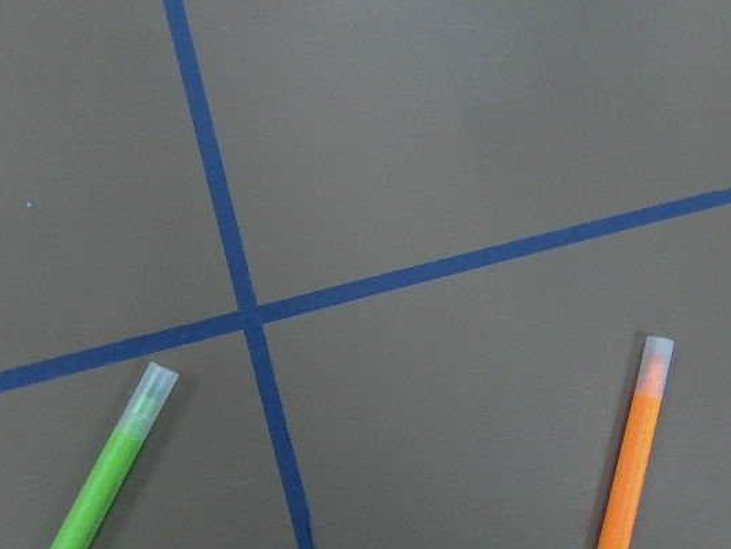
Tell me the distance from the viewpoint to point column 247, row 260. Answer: That's 0.345 m.
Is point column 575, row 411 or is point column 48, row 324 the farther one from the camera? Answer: point column 575, row 411
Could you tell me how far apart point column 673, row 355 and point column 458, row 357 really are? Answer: My estimate is 0.140 m.
